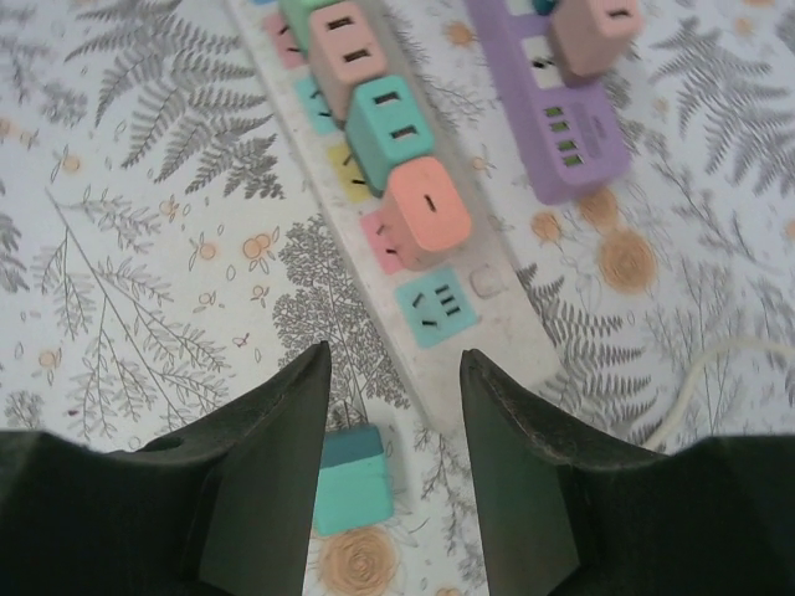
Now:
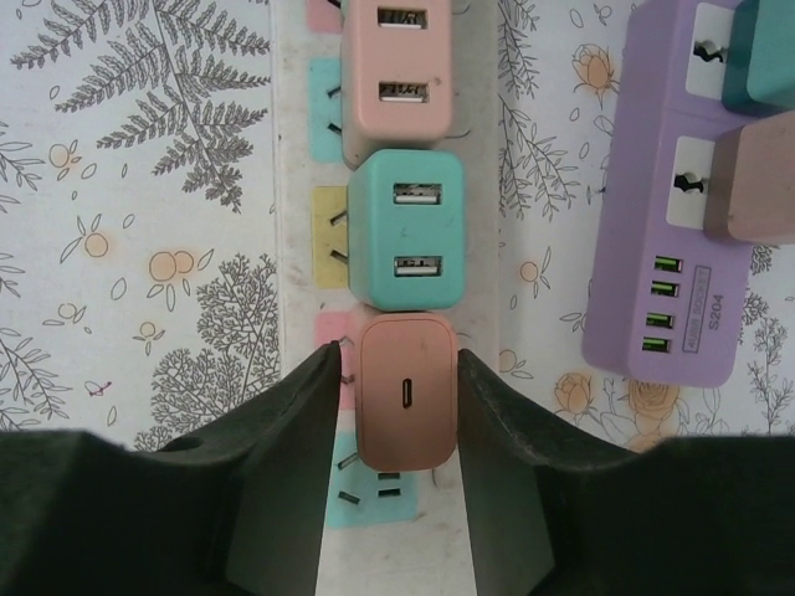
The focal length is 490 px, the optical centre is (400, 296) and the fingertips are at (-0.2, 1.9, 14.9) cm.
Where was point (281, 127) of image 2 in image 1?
[293, 125]
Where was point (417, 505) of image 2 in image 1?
[475, 313]
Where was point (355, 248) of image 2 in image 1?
[366, 155]
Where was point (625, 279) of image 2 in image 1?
[534, 134]
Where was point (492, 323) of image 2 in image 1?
[472, 198]
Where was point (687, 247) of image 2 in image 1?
[560, 97]
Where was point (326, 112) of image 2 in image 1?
[315, 107]
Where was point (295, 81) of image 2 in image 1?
[289, 98]
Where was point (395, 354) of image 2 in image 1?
[413, 184]
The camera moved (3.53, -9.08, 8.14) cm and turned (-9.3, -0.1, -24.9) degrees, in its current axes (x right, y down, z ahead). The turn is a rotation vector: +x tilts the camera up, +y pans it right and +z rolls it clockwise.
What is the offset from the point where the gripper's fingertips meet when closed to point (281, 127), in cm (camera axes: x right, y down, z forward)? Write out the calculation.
In image 1: (293, 125)
Lens distortion: small
Corrected for the turn = (293, 125) rotated by (9.3, 0.1, 24.9) degrees = (392, -1)
Parallax in y = -1 - 127 = -128 px
Pixels from centre = -1 - 296 = -297 px
Depth = (focal length * move down - pixels from centre * move ahead) / parallax = (490 * (-9.08) - (-297) * 8.14) / (-128) = (-4449.2 - (-2417.58)) / (-128) = -2031.62 / (-128) = 15.9 cm
Right of the camera = (x - centre x) * depth / focal length = (281 - 400) * 15.9 / 490 = -3.9 cm
Down from the camera = (y - centre y) * depth / focal length = (127 - 296) * 15.9 / 490 = -5.5 cm
From the fingertips = (right, down, depth) - fingertips = (-3.9, -5.5, 15.9) - (-0.2, 1.9, 14.9) = (-3.7, -7.4, 1.0) cm
Between the fingers? no
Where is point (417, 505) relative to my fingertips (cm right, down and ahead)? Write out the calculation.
In image 1: (475, 313)
Lens distortion: small
Corrected for the turn = (475, 313) rotated by (9.3, 0.1, 24.9) degrees = (479, 266)
Parallax in y = 266 - 505 = -239 px
Pixels from centre = 266 - 296 = -30 px
Depth = (focal length * move down - pixels from centre * move ahead) / parallax = (490 * (-9.08) - (-30) * 8.14) / (-239) = (-4449.2 - (-244.2)) / (-239) = -4205 / (-239) = 17.6 cm
Right of the camera = (x - centre x) * depth / focal length = (417 - 400) * 17.6 / 490 = 0.6 cm
Down from the camera = (y - centre y) * depth / focal length = (505 - 296) * 17.6 / 490 = 7.5 cm
From the fingertips = (right, down, depth) - fingertips = (0.6, 7.5, 17.6) - (-0.2, 1.9, 14.9) = (0.8, 5.6, 2.7) cm
Between the fingers? no
